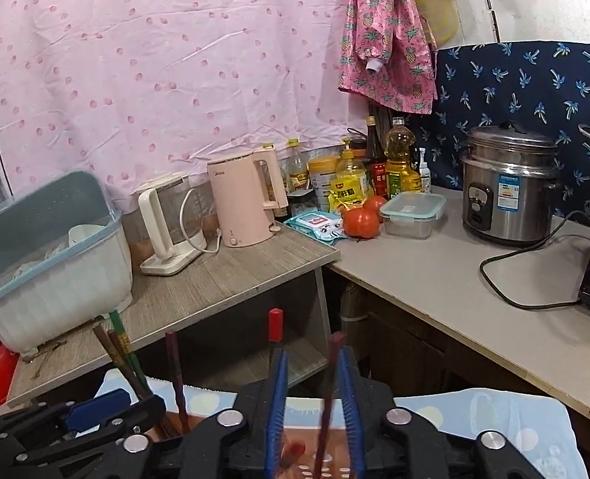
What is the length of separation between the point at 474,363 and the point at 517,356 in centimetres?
16.9

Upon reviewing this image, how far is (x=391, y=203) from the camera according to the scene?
0.782 meters

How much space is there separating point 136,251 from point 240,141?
43.9 cm

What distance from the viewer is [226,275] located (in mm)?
659

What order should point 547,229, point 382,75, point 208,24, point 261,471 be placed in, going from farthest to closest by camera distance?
point 382,75, point 208,24, point 547,229, point 261,471

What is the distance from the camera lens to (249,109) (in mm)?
879

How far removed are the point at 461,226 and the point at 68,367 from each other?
3.152 ft

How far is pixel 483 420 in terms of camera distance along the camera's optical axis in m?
0.263

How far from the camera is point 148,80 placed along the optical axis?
2.291 feet

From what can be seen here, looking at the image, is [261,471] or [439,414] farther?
[439,414]

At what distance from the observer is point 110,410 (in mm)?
165

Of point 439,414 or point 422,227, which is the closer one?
point 439,414

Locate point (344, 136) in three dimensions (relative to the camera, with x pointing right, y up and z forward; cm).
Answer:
(17.2, 37.2, 106.4)

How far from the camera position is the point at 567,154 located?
0.585 metres

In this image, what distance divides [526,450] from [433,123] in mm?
1050

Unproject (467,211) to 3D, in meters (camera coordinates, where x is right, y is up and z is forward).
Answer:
(0.404, 0.078, 0.654)

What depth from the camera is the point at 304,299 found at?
0.823m

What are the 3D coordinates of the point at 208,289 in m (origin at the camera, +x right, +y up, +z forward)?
(-0.176, -0.099, 0.614)

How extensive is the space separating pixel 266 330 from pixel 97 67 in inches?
37.75

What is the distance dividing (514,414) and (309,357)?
65.5 cm

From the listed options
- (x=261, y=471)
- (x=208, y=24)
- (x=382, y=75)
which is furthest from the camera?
(x=382, y=75)

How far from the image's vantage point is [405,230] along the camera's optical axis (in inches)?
28.49

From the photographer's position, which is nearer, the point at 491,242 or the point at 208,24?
the point at 491,242
